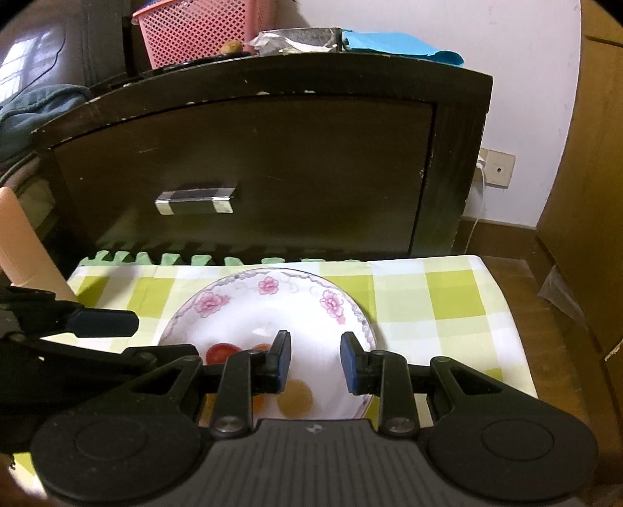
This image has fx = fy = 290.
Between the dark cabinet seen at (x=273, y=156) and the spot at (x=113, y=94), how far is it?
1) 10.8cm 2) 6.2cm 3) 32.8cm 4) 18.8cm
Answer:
4
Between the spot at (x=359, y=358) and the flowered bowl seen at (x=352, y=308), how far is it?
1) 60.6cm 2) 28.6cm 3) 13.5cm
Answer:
3
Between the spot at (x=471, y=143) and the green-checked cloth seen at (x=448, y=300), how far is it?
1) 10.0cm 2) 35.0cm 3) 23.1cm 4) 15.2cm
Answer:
4
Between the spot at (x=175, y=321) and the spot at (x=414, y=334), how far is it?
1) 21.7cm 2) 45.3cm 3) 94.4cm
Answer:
1
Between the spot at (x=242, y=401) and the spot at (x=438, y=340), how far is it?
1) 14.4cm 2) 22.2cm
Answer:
2
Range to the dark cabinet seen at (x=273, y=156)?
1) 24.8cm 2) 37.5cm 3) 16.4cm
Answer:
1
